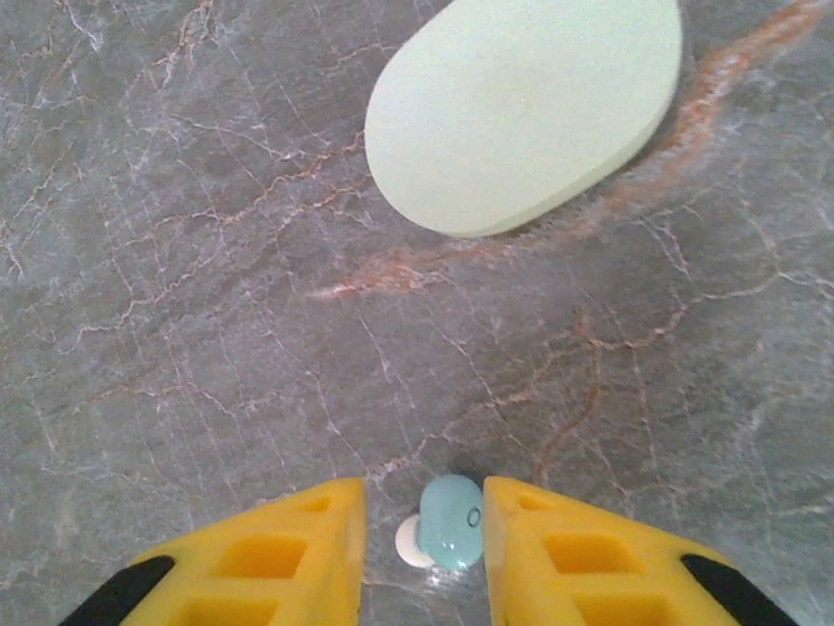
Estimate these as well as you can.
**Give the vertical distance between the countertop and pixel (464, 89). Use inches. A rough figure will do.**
1 inch.

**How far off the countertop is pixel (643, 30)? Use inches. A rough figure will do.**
1 inch.

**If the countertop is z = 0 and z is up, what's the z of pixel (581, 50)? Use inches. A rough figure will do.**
1 inch.

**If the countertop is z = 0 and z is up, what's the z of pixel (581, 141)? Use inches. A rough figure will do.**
1 inch.

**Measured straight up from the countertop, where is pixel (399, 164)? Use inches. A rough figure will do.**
1 inch.

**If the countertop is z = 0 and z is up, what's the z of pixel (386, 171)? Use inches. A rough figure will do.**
1 inch.

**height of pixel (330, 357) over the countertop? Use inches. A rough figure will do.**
0 inches.

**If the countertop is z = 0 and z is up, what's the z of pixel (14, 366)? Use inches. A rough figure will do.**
0 inches.

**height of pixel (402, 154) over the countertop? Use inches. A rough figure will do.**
1 inch.

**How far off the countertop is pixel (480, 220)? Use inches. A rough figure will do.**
1 inch.

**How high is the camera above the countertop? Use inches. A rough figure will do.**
5 inches.

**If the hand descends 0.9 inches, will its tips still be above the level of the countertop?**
Yes.

